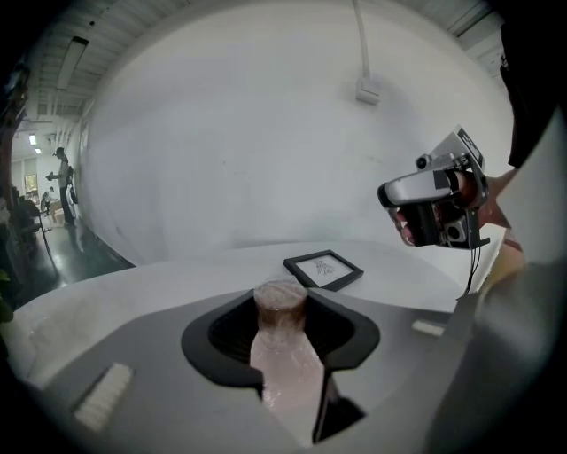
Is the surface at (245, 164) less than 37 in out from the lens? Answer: Yes
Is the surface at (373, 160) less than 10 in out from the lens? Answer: No
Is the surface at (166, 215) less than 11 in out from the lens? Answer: No
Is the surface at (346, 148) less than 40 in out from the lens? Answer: Yes
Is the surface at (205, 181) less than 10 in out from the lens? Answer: No
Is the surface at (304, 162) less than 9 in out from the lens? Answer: No
